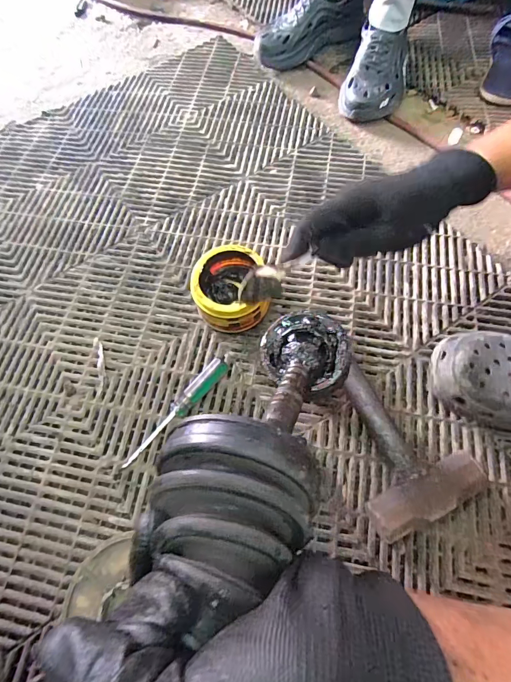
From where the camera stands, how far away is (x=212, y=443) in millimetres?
179

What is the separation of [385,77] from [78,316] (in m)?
0.670

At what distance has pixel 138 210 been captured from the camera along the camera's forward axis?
0.601 m

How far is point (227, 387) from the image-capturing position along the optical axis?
1.618 feet

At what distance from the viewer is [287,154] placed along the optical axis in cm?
64.5

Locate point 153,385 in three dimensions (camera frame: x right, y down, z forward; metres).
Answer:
(-0.136, 0.057, 0.495)

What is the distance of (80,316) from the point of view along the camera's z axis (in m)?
0.530

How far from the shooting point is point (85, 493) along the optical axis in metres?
0.448

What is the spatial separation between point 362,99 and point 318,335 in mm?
547

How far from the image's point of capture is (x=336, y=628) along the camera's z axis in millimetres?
147

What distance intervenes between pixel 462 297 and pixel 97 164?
63.6 centimetres

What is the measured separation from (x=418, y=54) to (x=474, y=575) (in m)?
0.869

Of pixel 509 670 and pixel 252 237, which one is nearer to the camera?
pixel 509 670

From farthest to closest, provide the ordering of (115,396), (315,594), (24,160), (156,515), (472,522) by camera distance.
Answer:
(24,160) → (115,396) → (472,522) → (156,515) → (315,594)

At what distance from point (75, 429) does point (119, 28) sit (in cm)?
89.5

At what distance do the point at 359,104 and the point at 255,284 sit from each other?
0.537 metres

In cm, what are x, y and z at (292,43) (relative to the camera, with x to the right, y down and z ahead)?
(7.3, -59.2, 70.2)

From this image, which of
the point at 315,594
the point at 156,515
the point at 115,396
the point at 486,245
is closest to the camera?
the point at 315,594

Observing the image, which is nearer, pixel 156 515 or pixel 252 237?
pixel 156 515

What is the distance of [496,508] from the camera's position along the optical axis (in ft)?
1.413

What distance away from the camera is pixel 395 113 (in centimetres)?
66.9

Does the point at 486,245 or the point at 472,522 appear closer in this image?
the point at 472,522

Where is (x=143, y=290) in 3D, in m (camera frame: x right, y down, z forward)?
(-0.166, -0.077, 0.545)
